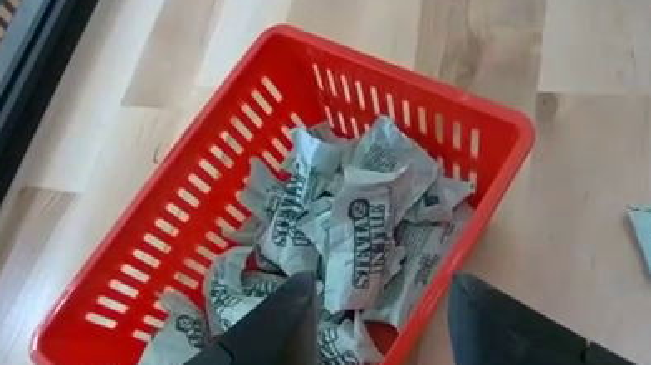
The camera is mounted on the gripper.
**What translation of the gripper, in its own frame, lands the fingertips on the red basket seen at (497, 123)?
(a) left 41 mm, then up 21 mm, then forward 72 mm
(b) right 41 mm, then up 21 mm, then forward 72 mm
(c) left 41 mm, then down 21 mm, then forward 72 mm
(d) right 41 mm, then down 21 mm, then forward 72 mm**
(b) right 41 mm, then up 21 mm, then forward 72 mm

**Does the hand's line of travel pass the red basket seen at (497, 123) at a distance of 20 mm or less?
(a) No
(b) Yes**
(a) No

